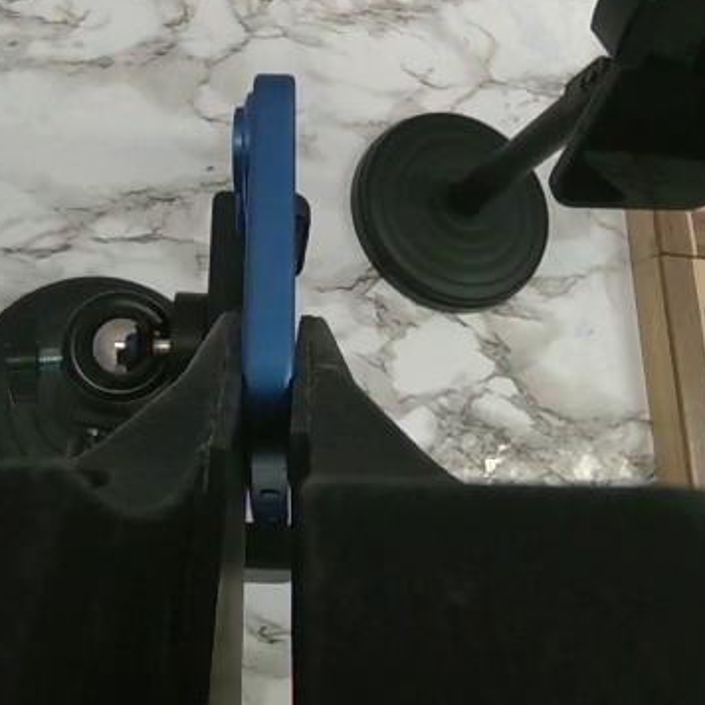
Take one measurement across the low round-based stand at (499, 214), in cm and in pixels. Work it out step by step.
Actual size ≈ 9.6 cm
Edge pixels: (471, 120), (521, 285)
Size in pixels = sqrt((521 - 471)^2 + (285 - 120)^2) = 172 px
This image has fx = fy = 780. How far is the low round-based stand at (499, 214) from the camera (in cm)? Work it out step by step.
Depth = focal length * actual size / size in pixels = 780 * 9.6 / 172 = 43.5 cm
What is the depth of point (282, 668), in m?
0.335
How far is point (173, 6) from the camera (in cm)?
42.3
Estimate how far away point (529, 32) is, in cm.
48.9
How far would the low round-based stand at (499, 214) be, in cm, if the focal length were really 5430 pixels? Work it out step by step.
Depth = focal length * actual size / size in pixels = 5430 * 9.6 / 172 = 303.1 cm
